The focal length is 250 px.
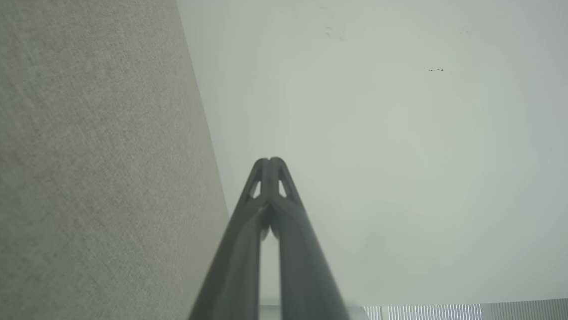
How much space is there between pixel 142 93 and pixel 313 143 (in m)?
0.507

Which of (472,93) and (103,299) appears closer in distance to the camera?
(103,299)

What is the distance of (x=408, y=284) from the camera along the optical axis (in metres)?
0.988

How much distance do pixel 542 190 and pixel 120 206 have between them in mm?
1074

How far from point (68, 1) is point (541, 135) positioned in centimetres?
98.9

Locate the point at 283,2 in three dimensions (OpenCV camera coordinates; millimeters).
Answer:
(-1, -326, 487)

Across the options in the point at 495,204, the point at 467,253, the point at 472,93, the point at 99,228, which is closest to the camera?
the point at 99,228

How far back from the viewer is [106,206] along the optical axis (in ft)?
0.600

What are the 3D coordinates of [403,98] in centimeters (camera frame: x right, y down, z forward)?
(29.6, -15.4, 60.9)

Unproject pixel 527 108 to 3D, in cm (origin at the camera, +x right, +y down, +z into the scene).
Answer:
(62.4, -13.2, 61.4)

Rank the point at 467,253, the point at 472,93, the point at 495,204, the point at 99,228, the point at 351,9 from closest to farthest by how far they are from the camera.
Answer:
the point at 99,228, the point at 351,9, the point at 472,93, the point at 495,204, the point at 467,253

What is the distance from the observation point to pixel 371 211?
832mm

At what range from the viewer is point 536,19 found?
49.5 centimetres

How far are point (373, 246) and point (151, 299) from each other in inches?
32.58

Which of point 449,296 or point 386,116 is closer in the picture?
point 386,116

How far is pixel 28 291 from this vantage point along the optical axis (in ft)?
0.418

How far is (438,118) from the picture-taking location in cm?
63.6

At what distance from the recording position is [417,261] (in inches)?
37.75

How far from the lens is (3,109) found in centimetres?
11.3

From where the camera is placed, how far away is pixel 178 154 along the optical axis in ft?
0.976

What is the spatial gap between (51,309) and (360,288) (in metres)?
1.041

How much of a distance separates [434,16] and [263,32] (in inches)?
14.28
